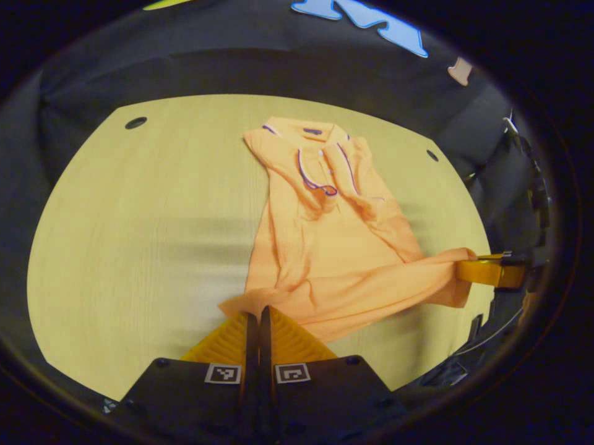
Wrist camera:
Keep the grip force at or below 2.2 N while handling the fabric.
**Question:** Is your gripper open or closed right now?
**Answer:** Closed or nearly closed.

**Question:** What distance is there between the pale wooden table located at (140,235) and the point at (191,178) (inches)?
**Answer:** 5.2 in.

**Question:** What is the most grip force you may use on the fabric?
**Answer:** I may use at most 2.2 N of grip force on the fabric.

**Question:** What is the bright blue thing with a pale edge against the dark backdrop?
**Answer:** It looks like a large letter M.

**Question:** Find the depth of the orange polo shirt located at (332,241). [inches]
**Answer:** 10.4 in.

**Question:** Which of the point at (202,290) and the point at (138,118) is at the front, depth-wise?
**Answer:** The point at (202,290).

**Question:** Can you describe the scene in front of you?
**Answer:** A peach-orange shirt lies on a pale wooden table, with its collar at the far end. My gripper is at the near edge of the shirt, and another yellow gripper is at its right side. Dark material surrounds the table, with parts of large letters visible at the top.

**Question:** I'd like to know the distance between the orange polo shirt located at (332,241) and the point at (303,337). [inches]
**Answer:** 7.0 in.

